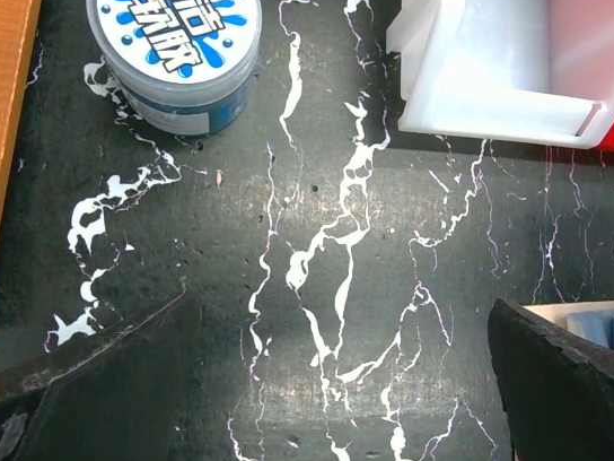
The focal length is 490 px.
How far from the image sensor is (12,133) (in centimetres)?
22.6

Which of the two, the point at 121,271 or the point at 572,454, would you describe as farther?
the point at 121,271

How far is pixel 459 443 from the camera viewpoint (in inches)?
10.71

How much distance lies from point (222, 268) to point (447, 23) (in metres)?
0.158

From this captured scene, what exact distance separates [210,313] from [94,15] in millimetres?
141

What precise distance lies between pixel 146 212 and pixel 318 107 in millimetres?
107

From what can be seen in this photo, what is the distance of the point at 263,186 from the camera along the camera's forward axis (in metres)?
0.263

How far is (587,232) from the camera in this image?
296 mm

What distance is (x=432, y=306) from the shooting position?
10.82 inches

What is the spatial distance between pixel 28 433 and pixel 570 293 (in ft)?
0.984

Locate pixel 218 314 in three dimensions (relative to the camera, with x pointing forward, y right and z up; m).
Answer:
(0.254, -0.045, -0.043)

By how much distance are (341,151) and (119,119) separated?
0.115 m

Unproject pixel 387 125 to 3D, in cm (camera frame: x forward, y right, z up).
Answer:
(27.7, 4.7, 6.0)

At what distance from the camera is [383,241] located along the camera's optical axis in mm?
272

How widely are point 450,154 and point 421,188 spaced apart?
0.093ft

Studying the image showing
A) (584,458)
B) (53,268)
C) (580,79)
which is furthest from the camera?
(580,79)

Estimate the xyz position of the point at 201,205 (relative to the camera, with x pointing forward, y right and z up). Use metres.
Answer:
(0.257, -0.053, 0.013)

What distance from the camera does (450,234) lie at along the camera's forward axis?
11.01 inches

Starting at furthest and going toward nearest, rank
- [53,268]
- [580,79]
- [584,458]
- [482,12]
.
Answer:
[482,12]
[580,79]
[53,268]
[584,458]

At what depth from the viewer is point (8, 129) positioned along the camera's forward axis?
0.223 metres

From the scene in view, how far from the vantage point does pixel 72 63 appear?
251 millimetres

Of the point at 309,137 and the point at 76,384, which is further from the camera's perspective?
the point at 309,137

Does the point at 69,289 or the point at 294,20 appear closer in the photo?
the point at 69,289
